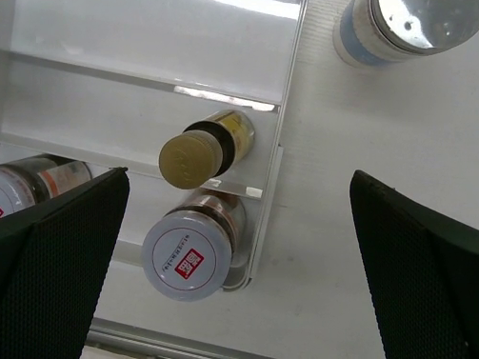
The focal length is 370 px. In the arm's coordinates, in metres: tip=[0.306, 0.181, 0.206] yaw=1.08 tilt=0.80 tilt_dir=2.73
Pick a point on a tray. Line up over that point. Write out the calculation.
Tray: pixel (114, 45)
Spot straight below the gripper: (265, 134)
Error right in the image ≈ -0.137 m
Error up in the image ≈ 0.081 m
Image right, in the arm's axes = (cos(yaw), sin(yaw)) = (cos(1.08), sin(1.08)) = (0.471, 0.882)
Image up, in the arm's axes = (-sin(yaw), cos(yaw)) = (-0.882, 0.471)
Move = error right * image right + error up * image up = -0.137 * (0.471, 0.882) + 0.081 * (-0.882, 0.471) = (-0.136, -0.083) m
Target = tip + move = (0.306, 0.181) + (-0.136, -0.083) = (0.170, 0.098) m
Distance to move = sqrt((-0.136)^2 + (-0.083)^2) = 0.159 m
Lined up to begin with (within 0.02 m)? 0.159 >= 0.02, so no
